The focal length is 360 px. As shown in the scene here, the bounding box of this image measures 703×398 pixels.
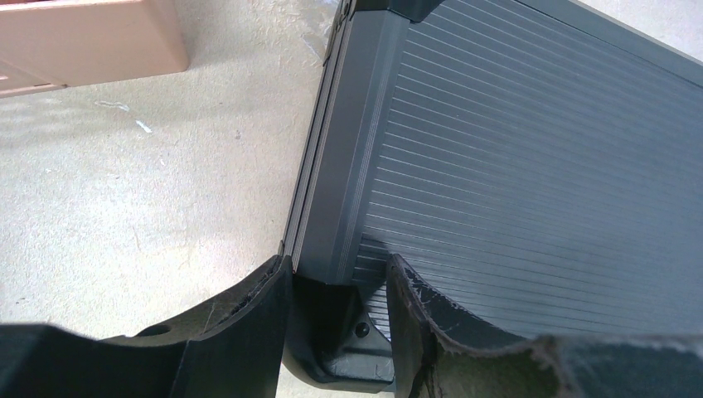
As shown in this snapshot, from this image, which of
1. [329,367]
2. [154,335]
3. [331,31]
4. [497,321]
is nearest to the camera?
[154,335]

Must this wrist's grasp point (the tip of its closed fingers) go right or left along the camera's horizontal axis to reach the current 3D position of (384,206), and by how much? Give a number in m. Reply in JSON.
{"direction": "right", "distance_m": 0.019}

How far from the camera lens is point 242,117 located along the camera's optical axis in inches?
8.78

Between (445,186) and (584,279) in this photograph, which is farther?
(584,279)

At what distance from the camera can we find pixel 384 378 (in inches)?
5.94

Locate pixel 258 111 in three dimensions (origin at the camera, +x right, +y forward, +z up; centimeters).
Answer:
(-6.3, 22.6, 5.8)

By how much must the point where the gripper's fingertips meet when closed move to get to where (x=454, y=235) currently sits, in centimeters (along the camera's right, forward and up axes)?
(5.2, 1.1, 1.0)

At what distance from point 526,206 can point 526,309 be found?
50 mm

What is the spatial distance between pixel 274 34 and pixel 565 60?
168 mm

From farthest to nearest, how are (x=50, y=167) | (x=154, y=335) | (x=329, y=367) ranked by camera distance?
(x=50, y=167), (x=329, y=367), (x=154, y=335)

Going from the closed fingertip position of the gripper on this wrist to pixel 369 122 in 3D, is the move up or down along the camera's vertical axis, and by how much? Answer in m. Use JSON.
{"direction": "up", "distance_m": 0.057}

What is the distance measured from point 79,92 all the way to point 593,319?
308 mm

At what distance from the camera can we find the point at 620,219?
188 mm

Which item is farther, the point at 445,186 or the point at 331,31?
the point at 331,31

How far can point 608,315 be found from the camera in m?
0.189

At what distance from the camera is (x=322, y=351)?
5.71 inches

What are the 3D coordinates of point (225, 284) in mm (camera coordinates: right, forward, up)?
(-83, 226, -52)

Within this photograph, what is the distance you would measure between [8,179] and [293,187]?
0.153 meters

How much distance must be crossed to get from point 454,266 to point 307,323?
0.069 metres

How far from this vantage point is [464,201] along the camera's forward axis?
160 mm

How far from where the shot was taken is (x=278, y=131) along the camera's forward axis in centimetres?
23.0

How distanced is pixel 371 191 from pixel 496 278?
2.93 inches

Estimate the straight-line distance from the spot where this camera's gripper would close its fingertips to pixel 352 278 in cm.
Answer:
0.9

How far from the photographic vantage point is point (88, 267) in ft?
0.670

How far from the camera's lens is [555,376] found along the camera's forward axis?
0.032 metres

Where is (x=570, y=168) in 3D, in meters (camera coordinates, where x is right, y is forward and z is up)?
(0.107, 0.177, 0.017)
